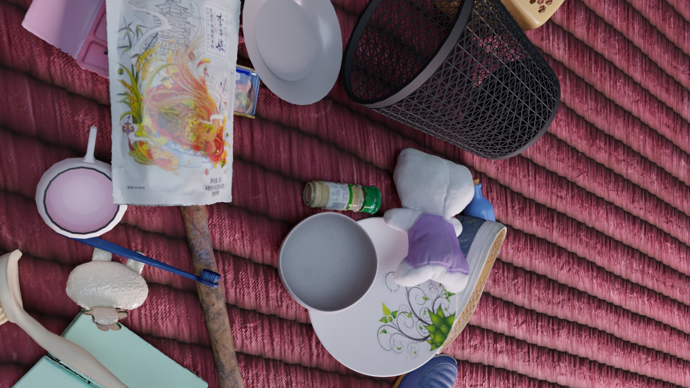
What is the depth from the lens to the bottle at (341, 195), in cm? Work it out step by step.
Edges: (303, 193), (381, 200)
Real span across the line of sight ≈ 11.2 cm
Span in pixels = √((381 - 303)² + (200 - 193)²) = 78 px
Focal length ≈ 490 px
Depth = focal length · real span / span in pixels = 490 · 11.2 / 78 = 70.4 cm
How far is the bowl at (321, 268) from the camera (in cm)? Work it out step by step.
Edges: (277, 262), (377, 262)
Real span across the line of sight ≈ 13.7 cm
Span in pixels = 377 - 277 = 100 px
Depth = focal length · real span / span in pixels = 490 · 13.7 / 100 = 67.1 cm
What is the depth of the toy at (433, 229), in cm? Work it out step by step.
Edges: (421, 151), (412, 286)
Real span across the line of sight ≈ 19.7 cm
Span in pixels = √((421 - 412)² + (286 - 151)²) = 135 px
Depth = focal length · real span / span in pixels = 490 · 19.7 / 135 = 71.5 cm
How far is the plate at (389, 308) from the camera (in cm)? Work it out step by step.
Edges: (406, 233), (337, 360)
Real span across the line of sight ≈ 21.5 cm
Span in pixels = √((406 - 337)² + (360 - 233)²) = 145 px
Depth = focal length · real span / span in pixels = 490 · 21.5 / 145 = 72.7 cm
